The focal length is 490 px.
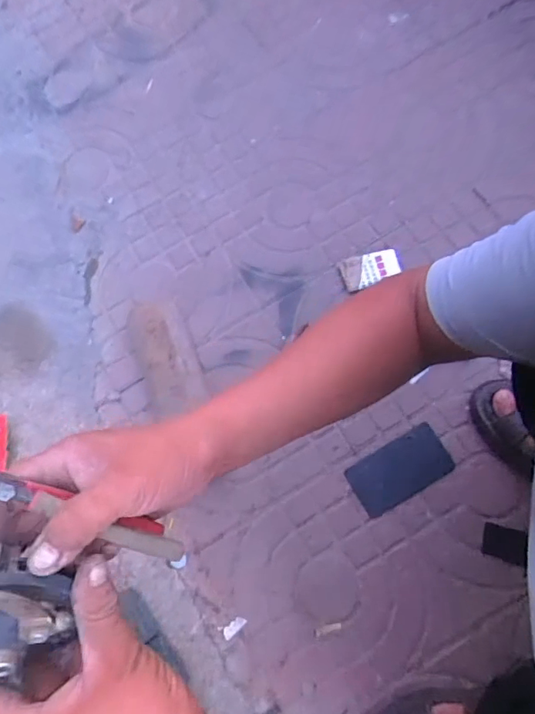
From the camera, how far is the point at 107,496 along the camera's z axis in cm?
29.5

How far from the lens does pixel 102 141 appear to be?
1.029 m

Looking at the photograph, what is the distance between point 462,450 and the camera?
2.597 ft

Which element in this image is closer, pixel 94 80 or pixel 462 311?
pixel 462 311

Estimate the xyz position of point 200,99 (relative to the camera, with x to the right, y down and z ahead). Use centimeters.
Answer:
(-13.8, -53.2, 101.2)

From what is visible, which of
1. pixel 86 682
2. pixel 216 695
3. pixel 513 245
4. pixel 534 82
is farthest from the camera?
pixel 534 82

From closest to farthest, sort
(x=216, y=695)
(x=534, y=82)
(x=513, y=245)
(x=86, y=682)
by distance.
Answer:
(x=86, y=682)
(x=513, y=245)
(x=216, y=695)
(x=534, y=82)

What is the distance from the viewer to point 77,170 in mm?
1007

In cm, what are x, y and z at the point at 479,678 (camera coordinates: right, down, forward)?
(30.2, 45.7, 69.4)

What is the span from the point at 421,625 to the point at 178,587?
0.367m

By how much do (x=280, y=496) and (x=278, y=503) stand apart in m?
0.012

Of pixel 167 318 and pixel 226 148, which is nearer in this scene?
pixel 167 318

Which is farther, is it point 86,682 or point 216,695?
point 216,695

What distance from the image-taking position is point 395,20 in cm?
109.5

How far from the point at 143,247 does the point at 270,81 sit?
0.491 m

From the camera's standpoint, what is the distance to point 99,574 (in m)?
0.285

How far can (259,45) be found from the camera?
1.131m

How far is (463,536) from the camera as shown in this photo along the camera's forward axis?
0.738 meters

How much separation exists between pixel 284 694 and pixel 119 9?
56.57 inches

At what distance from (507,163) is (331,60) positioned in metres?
0.444

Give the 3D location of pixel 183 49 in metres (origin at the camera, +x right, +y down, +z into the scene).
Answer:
(-0.192, -0.698, 1.110)

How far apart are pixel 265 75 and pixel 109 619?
112.3 cm

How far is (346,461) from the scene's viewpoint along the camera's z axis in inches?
31.59
